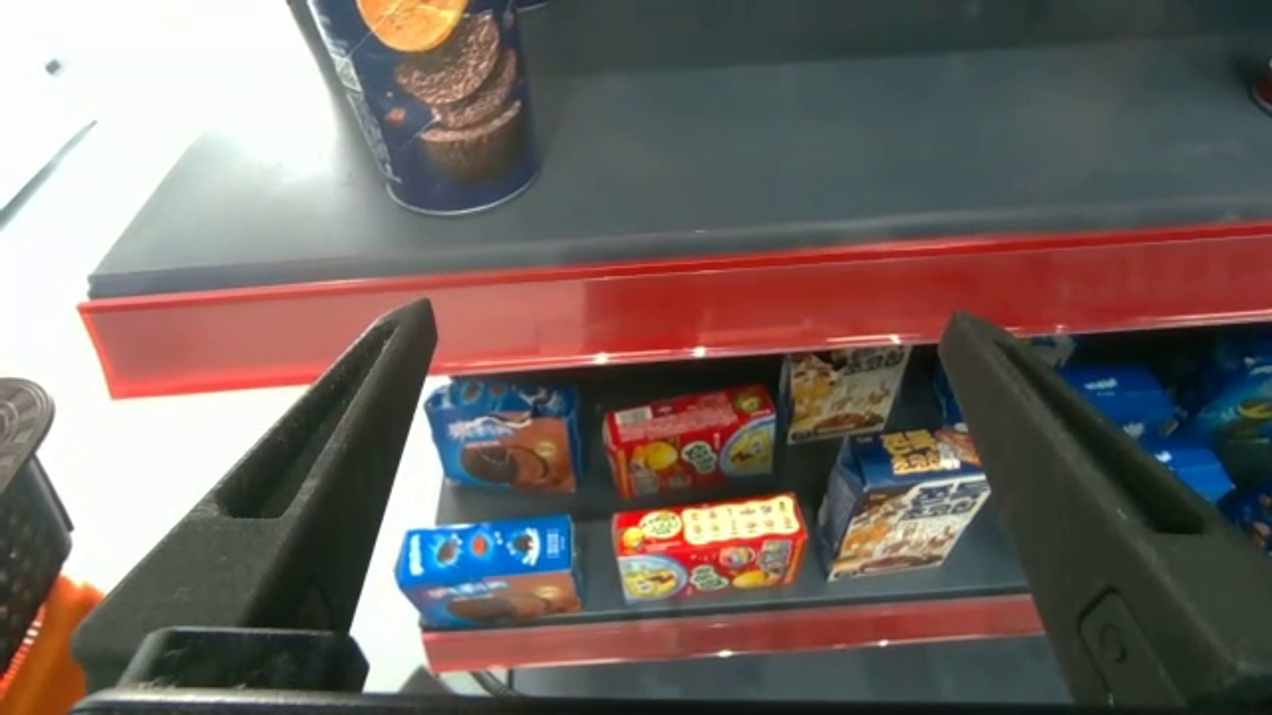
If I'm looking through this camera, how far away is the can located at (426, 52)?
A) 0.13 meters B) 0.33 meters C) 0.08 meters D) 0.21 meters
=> D
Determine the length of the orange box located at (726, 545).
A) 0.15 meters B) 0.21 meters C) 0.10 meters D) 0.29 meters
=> A
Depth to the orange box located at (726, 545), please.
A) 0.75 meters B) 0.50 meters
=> B
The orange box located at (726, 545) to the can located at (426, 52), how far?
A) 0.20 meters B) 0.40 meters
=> B
